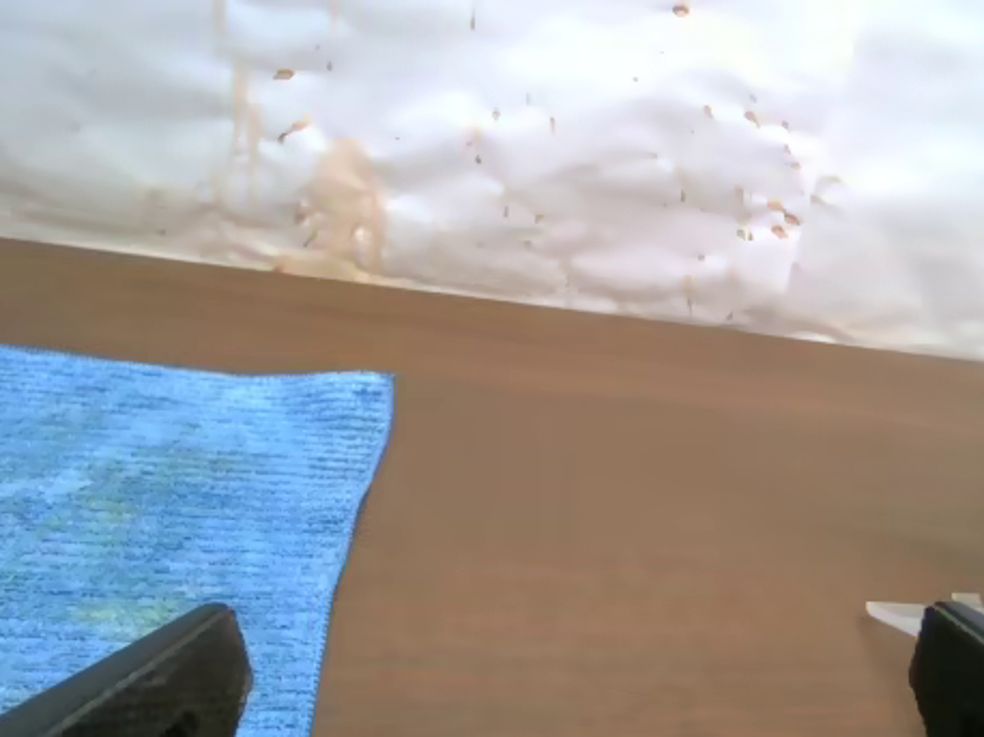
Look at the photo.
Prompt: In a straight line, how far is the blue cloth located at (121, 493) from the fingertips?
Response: The blue cloth located at (121, 493) is 0.326m away.

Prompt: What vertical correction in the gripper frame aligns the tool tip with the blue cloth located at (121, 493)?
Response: It's 0.123m down in the gripper's frame.

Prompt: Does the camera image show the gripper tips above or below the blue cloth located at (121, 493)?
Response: The gripper tips appear below the blue cloth located at (121, 493) in the camera image.

